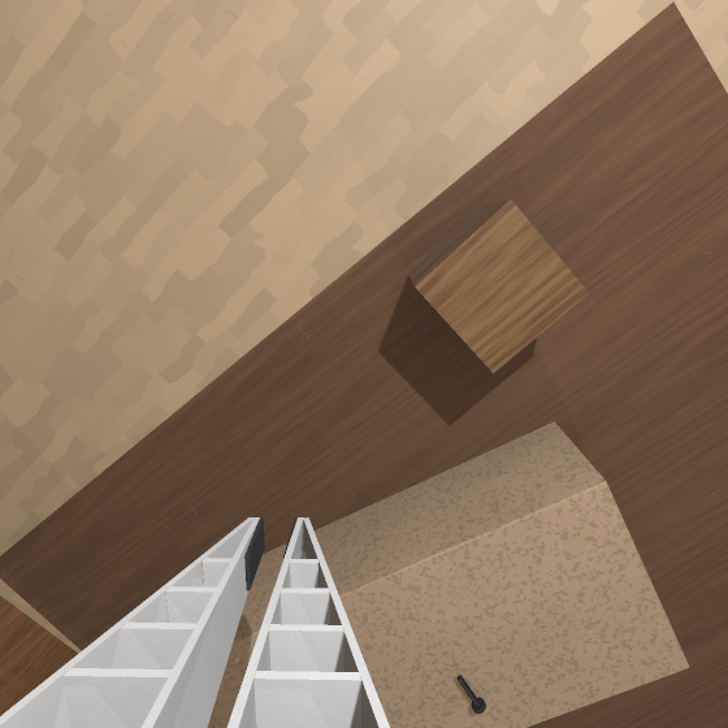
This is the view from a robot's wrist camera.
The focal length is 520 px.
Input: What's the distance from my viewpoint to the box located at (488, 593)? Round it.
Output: About 26 cm
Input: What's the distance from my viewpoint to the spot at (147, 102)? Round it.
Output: About 27 cm
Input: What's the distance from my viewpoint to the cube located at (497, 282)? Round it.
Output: About 24 cm
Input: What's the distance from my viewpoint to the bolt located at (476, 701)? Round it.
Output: About 27 cm
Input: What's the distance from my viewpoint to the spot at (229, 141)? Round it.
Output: About 27 cm
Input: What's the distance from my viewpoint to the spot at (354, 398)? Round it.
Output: About 31 cm
